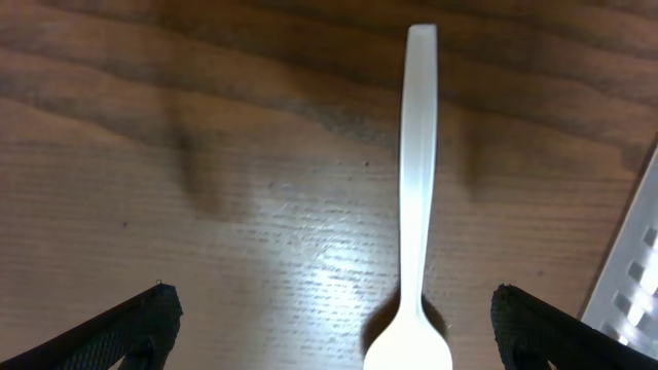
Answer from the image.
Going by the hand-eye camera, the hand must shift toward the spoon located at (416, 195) up.
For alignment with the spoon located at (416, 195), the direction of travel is right.
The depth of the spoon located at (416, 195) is 12 cm.
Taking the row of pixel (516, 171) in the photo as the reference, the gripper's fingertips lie below it.
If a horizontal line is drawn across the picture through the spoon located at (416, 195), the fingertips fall below it.
